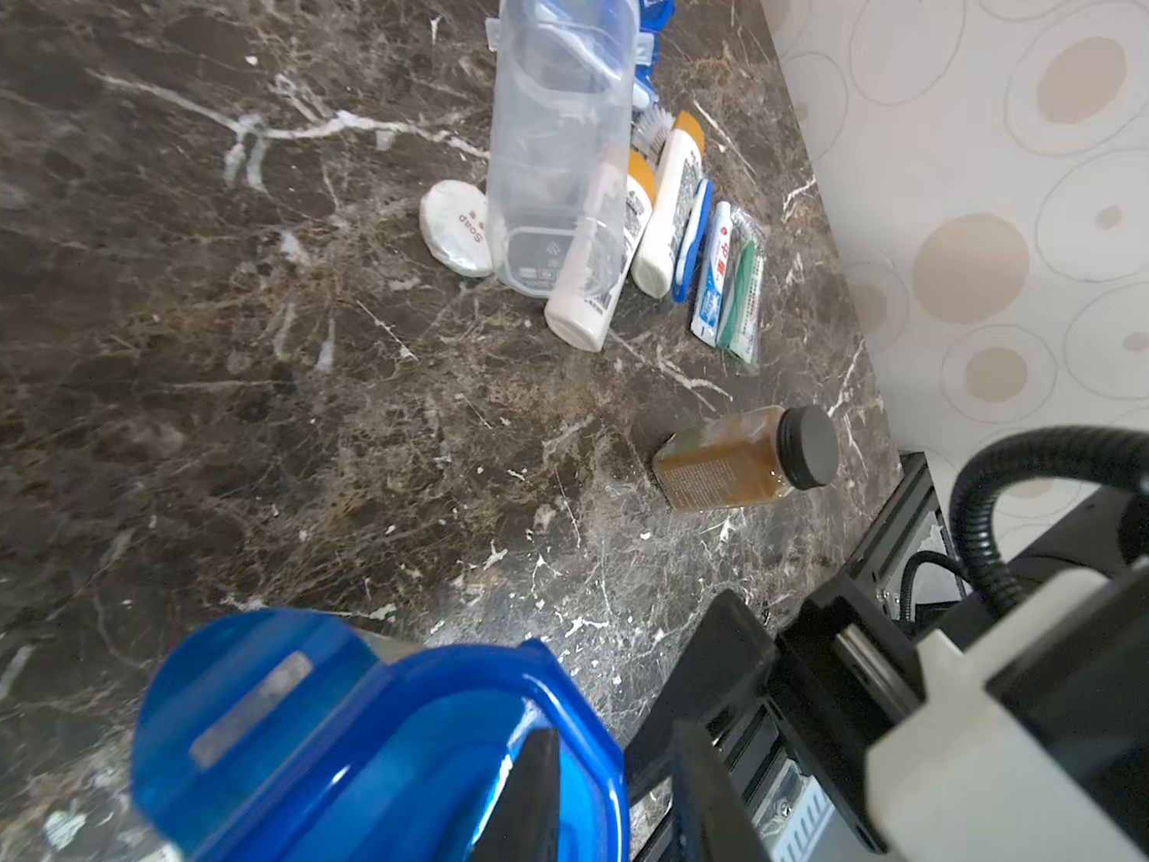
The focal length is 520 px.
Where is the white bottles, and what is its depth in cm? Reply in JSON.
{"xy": [670, 205], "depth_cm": 34.3}
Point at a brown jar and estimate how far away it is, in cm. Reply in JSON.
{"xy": [730, 468], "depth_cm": 29.9}
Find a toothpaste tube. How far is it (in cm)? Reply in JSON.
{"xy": [713, 271], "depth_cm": 39.5}
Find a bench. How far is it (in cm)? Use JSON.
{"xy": [201, 321], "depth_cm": 20.0}
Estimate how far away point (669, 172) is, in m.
0.35
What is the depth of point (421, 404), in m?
0.25
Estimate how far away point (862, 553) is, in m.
0.51
